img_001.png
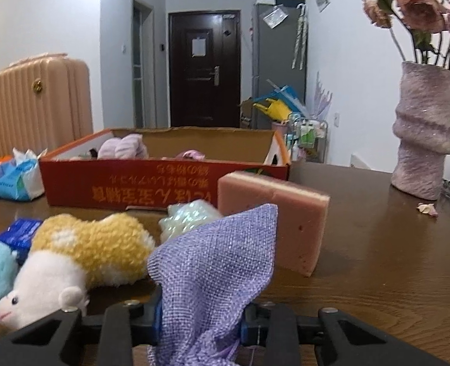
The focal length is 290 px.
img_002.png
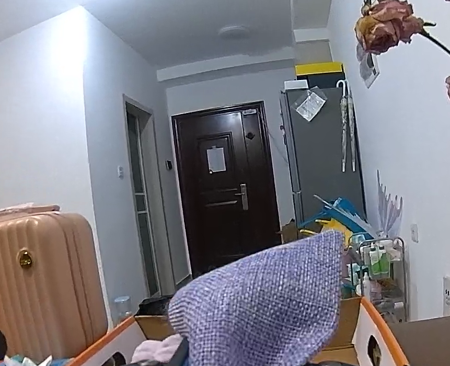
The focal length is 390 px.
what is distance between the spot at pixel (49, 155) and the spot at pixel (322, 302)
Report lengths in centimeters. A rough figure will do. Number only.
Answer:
300
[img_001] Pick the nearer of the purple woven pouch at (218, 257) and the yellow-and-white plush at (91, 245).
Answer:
purple woven pouch
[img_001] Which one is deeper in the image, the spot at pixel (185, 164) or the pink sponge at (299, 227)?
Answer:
spot at pixel (185, 164)
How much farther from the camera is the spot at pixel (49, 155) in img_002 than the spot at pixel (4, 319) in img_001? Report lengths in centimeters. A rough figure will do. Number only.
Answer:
265
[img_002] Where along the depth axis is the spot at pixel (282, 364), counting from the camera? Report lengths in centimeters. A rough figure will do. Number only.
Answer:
11
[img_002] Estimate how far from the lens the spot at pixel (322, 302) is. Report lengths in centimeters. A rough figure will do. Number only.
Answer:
12
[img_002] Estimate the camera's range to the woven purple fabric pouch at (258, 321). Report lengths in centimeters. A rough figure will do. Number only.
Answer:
12
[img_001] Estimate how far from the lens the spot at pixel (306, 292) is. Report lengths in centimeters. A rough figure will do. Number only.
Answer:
22
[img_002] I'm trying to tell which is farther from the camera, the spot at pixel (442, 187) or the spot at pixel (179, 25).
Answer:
spot at pixel (179, 25)
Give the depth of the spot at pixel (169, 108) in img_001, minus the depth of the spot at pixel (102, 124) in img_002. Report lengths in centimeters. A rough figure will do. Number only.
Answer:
165
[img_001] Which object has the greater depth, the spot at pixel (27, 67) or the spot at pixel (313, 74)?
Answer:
spot at pixel (313, 74)
